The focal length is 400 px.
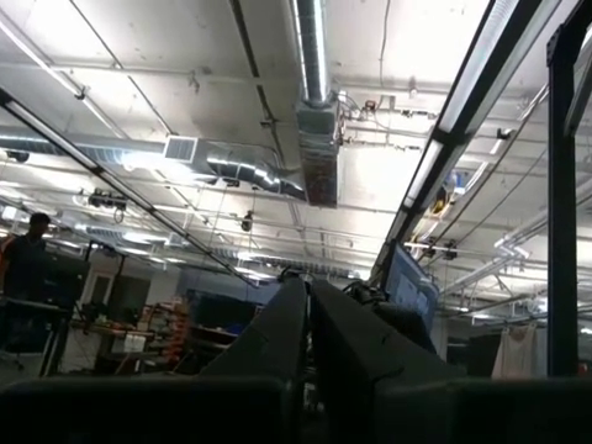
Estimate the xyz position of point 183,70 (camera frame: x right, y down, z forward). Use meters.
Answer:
(-0.825, -1.100, 2.868)

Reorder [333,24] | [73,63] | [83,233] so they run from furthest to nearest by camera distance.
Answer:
1. [83,233]
2. [73,63]
3. [333,24]

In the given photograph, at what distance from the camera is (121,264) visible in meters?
4.534

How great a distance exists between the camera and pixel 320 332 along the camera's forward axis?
0.088 metres

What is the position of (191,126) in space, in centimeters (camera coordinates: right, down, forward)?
(-92.4, -84.4, 348.7)

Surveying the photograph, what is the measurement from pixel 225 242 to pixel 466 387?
5215 millimetres

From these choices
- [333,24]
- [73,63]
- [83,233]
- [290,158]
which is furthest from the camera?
[83,233]

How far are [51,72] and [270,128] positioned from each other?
69.98 inches

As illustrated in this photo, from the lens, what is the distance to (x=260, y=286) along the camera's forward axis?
4.987m

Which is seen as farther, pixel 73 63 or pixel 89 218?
pixel 89 218

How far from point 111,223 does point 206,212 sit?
120.9 cm

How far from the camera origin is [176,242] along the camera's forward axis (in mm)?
4990

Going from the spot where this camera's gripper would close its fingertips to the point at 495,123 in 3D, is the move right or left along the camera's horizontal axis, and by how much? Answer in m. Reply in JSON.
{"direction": "right", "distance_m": 1.385}

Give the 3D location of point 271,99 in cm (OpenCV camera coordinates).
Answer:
(-18.7, -93.1, 303.4)

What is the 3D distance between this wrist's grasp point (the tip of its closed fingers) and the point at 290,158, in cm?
371.6

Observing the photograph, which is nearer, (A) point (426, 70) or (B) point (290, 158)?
(A) point (426, 70)

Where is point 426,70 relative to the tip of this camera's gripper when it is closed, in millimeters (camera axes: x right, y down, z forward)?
(804, -962, 2432)

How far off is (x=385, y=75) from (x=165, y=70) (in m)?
1.569

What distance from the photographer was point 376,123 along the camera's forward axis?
3036 millimetres

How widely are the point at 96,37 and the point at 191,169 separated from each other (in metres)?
1.212

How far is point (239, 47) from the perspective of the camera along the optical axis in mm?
2610

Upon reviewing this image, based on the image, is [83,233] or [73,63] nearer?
[73,63]

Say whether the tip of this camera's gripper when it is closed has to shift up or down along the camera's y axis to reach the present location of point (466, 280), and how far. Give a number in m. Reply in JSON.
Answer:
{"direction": "down", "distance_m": 0.664}

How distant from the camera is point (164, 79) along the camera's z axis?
2.978 meters

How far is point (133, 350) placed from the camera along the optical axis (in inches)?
148.10

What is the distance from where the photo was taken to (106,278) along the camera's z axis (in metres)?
4.411

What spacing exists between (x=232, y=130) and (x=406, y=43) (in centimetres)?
163.6
